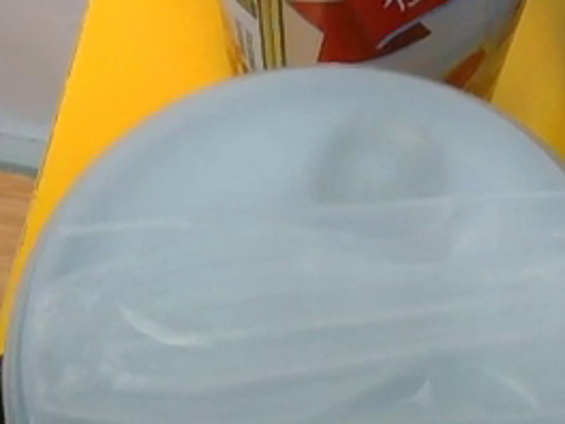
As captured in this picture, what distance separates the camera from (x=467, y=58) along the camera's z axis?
0.518ft

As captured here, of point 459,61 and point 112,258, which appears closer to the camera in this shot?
point 112,258

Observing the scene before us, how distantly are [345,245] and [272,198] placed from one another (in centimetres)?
1.0

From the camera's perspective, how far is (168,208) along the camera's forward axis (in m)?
0.097

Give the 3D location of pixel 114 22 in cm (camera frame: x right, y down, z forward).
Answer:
(-4.3, -4.9, 22.4)

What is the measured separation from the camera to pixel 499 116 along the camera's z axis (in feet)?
0.338

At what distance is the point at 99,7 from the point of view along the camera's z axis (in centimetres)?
22.7

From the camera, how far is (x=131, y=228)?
3.79 inches

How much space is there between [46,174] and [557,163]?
0.455ft

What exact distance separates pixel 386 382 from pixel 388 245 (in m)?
0.016

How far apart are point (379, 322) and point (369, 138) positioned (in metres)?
0.023

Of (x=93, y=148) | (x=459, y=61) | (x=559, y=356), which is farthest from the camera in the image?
(x=93, y=148)

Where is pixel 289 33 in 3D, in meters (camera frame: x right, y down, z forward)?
(0.002, -0.032, 0.151)

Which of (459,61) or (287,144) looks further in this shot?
(459,61)

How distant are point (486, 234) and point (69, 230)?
4.8 centimetres

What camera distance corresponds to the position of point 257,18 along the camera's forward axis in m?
0.155

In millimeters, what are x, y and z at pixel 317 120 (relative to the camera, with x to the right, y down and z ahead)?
(4, -11, 101)

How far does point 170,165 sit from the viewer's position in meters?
0.100

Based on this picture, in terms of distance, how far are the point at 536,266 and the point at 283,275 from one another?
2.8cm

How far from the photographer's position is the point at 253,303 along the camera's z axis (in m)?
0.090

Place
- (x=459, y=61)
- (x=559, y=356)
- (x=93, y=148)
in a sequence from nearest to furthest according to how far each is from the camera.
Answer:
(x=559, y=356) < (x=459, y=61) < (x=93, y=148)

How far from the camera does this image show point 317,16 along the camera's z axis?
0.469 ft
